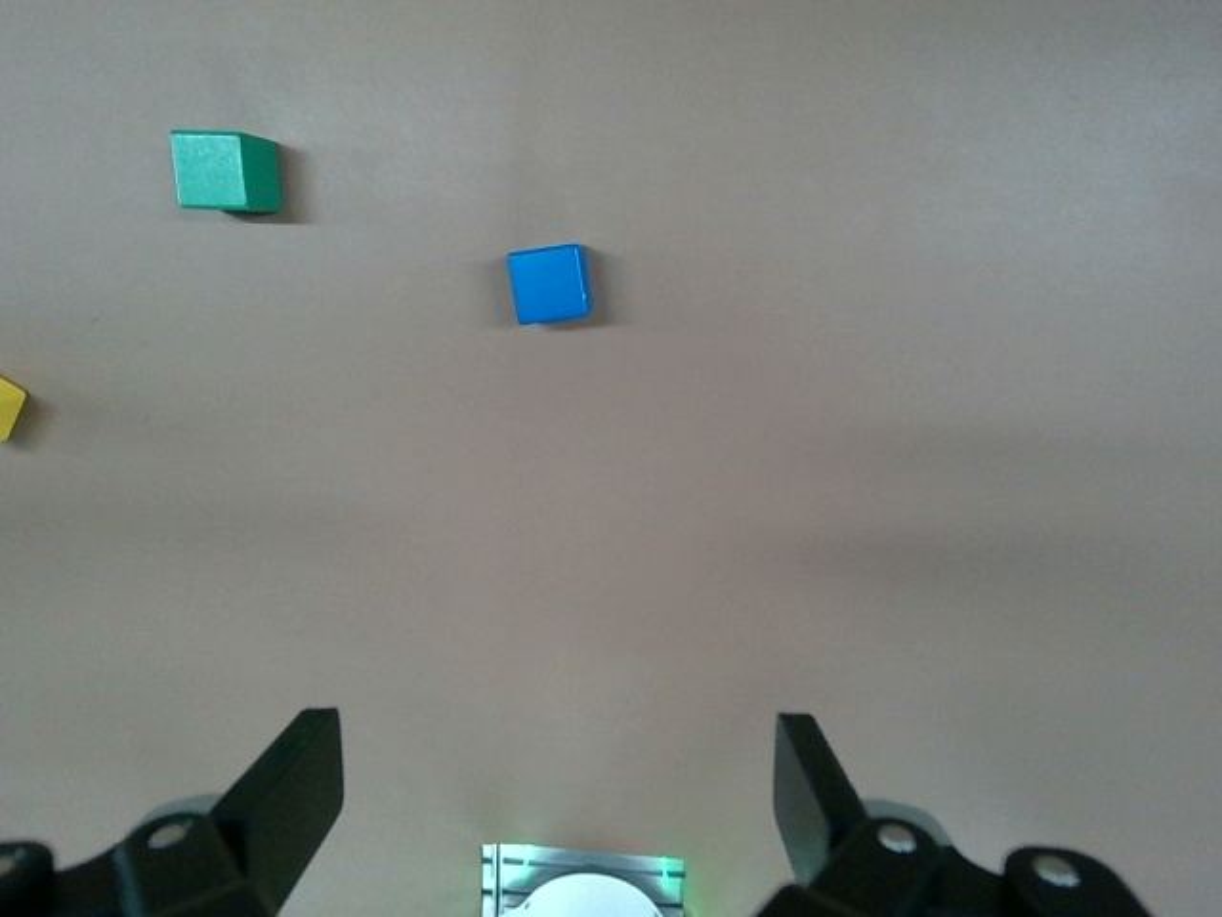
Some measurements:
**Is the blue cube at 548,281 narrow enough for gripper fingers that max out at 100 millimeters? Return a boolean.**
true

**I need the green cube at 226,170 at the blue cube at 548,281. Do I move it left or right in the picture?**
right

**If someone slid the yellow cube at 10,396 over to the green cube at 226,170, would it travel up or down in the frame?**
up

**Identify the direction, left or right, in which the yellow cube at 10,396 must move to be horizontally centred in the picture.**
right

